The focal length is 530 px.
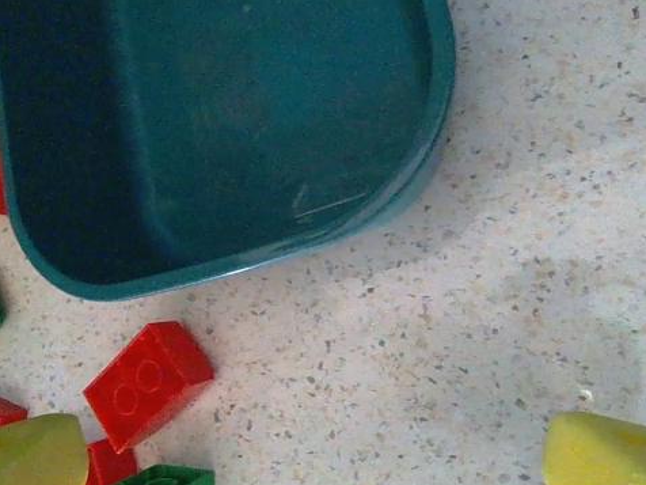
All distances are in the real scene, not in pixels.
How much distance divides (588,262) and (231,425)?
0.152m

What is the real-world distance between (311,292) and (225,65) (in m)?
0.107

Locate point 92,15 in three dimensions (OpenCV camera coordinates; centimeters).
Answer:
(-11.0, -10.8, 24.8)

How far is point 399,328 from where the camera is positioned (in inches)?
7.90

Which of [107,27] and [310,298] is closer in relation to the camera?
[310,298]

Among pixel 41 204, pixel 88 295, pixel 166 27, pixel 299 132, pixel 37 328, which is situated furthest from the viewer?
pixel 37 328

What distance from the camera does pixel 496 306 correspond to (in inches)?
7.44

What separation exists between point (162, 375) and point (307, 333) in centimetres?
6.1

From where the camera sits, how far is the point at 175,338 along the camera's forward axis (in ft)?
0.723

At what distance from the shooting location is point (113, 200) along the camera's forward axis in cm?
22.7

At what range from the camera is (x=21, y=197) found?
7.43 inches

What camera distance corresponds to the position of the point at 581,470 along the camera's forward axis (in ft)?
0.272

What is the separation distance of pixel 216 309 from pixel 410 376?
0.287 feet

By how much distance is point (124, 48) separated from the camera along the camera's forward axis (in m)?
0.255

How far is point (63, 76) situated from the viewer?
0.728ft

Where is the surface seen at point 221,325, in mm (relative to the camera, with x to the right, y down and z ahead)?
(-44, 36, 229)

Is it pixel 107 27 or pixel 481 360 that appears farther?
pixel 107 27

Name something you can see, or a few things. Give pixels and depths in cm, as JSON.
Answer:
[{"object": "dark teal plastic tray", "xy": [209, 75], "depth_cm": 23.6}]
